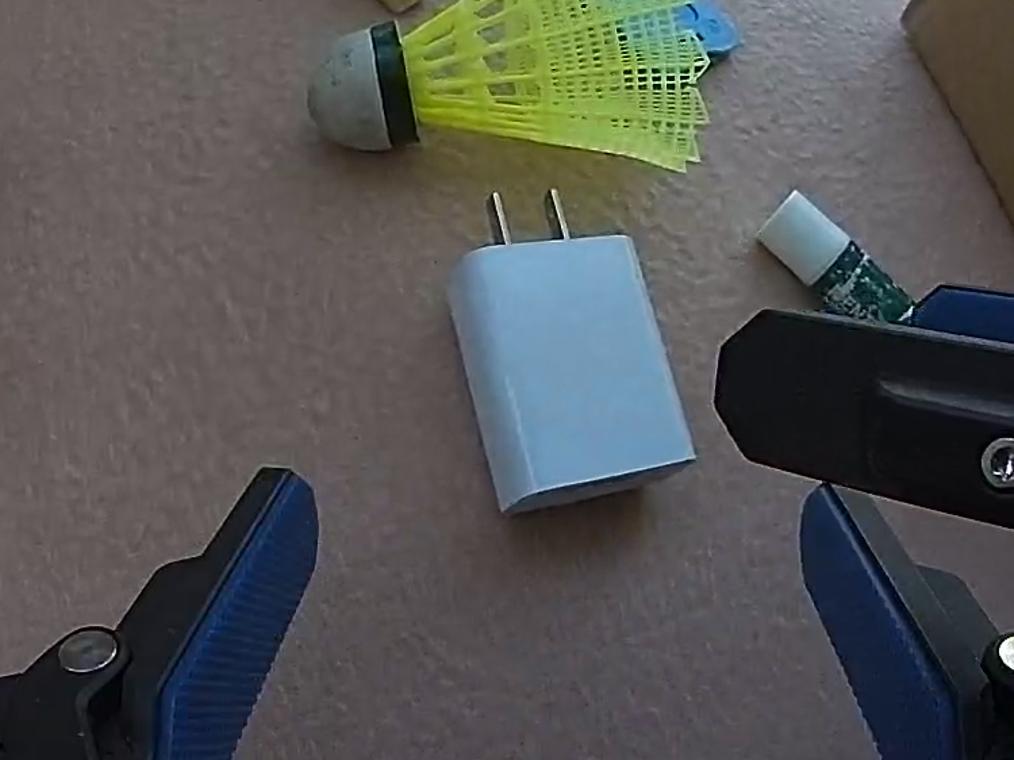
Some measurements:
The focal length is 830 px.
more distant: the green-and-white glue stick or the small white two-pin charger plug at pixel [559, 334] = the green-and-white glue stick
